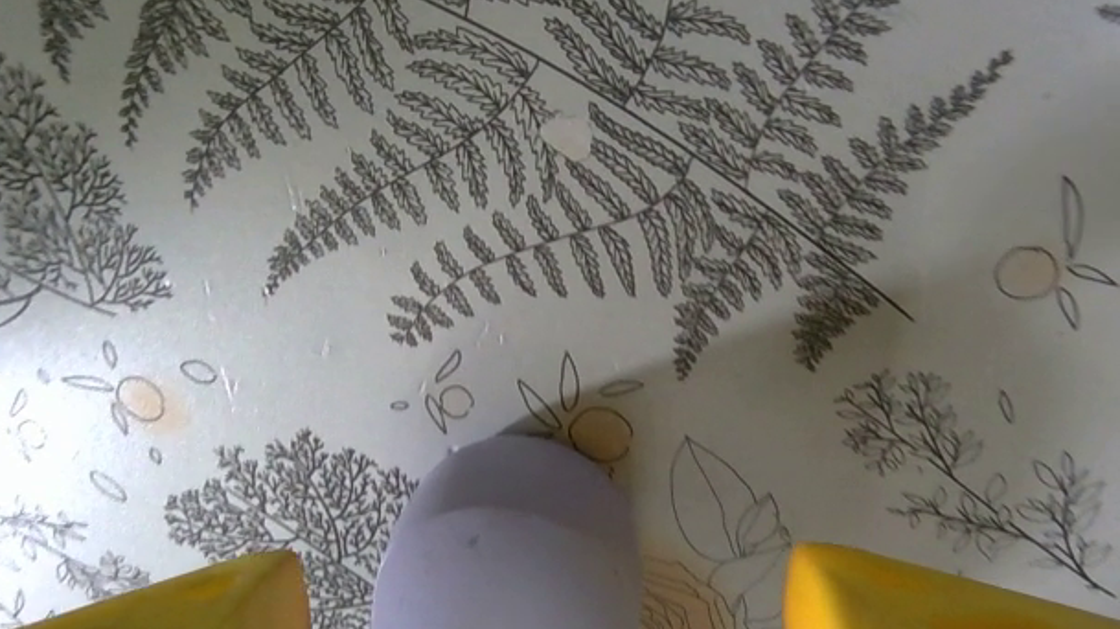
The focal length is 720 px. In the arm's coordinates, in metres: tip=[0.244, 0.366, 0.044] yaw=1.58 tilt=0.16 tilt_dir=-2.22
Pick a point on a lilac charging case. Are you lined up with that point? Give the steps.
Lilac charging case: at (504, 606)
Spot straight below the gripper: (552, 543)
Gap right in the picture ≈ -0.006 m
Gap up in the picture ≈ -0.009 m
Picture right, in the arm's axes = (cos(yaw), sin(yaw)) = (cos(1.58), sin(1.58)) = (-0.009, 1.000)
Picture up, in the arm's axes = (-sin(yaw), cos(yaw)) = (-1.000, -0.009)
Move = gap right × picture right + gap up × picture up = -0.006 × (-0.009, 1.000) + (-0.009) × (-1.000, -0.009) = (0.009, -0.006) m
Goal = tip + move = (0.244, 0.366) + (0.009, -0.006) = (0.253, 0.360) m
Length of the move = √(0.009² + (-0.006)²) = 0.011 m
Lined up (within 0.02 m)? 0.011 < 0.02, so yes
